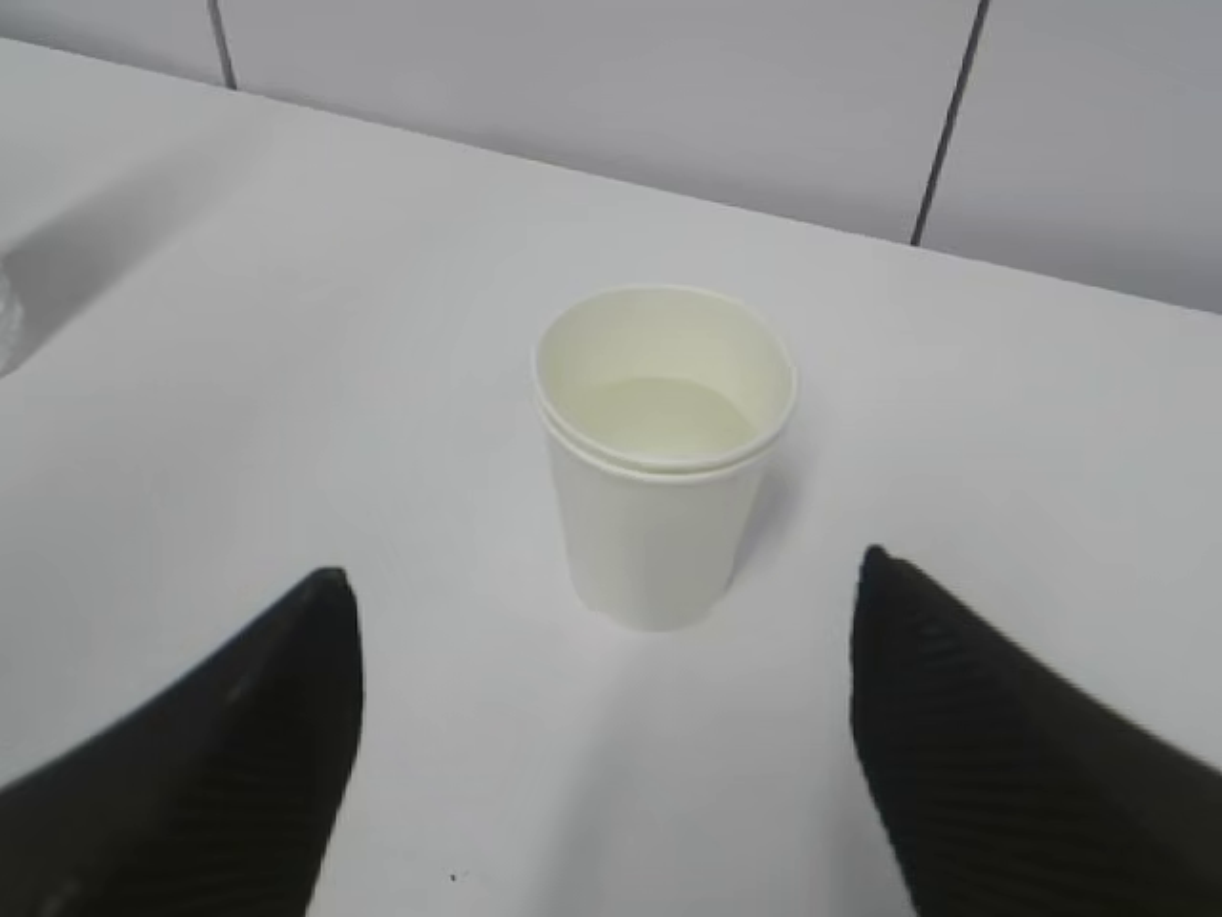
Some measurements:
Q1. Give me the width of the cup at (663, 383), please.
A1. 2.5 inches.

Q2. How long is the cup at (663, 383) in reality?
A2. 4.1 inches.

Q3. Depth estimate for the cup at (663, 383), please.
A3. 11.6 inches.

